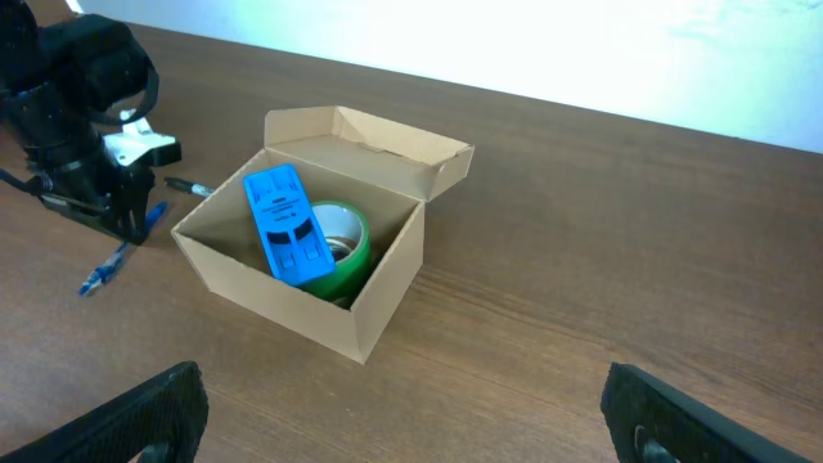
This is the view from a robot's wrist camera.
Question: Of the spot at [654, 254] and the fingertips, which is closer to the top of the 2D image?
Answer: The spot at [654, 254].

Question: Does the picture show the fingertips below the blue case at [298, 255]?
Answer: Yes.

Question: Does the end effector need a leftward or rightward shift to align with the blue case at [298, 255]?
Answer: Left.

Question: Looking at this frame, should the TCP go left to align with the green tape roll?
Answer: Yes.

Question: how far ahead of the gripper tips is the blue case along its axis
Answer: 25.6 centimetres.

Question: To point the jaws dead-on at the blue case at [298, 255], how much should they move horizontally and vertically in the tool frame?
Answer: 9.9 centimetres left, then 10.4 centimetres down.

